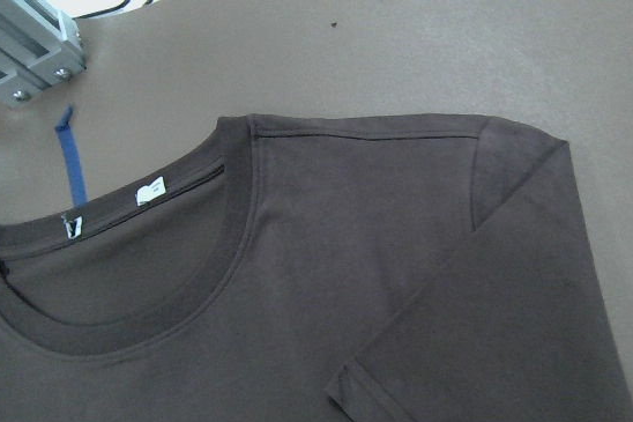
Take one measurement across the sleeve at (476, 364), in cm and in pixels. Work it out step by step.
Physical span: about 13.3 cm
Endpoints: (338, 403), (608, 329)
Span in the image = sqrt((608 - 338)^2 + (403 - 329)^2) = 280 px
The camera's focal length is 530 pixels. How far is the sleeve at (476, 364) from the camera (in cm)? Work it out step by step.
Depth = focal length * physical span / span in the image = 530 * 13.3 / 280 = 25.2 cm
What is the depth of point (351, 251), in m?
0.285
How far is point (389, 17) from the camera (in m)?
0.313
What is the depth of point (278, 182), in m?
0.304
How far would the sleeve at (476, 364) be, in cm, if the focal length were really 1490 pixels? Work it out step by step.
Depth = focal length * physical span / span in the image = 1490 * 13.3 / 280 = 70.8 cm
